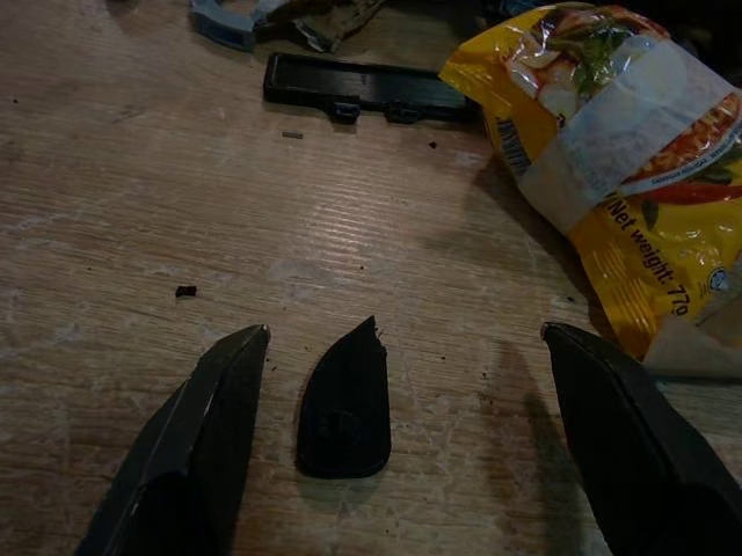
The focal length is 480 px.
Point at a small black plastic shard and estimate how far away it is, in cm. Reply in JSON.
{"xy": [344, 401], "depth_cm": 10.8}
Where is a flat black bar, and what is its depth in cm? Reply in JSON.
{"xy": [365, 86], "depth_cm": 18.9}
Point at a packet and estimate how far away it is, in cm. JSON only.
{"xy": [626, 174], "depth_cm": 12.7}
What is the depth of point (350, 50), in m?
0.210
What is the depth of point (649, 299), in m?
0.123
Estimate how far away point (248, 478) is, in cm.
9.6
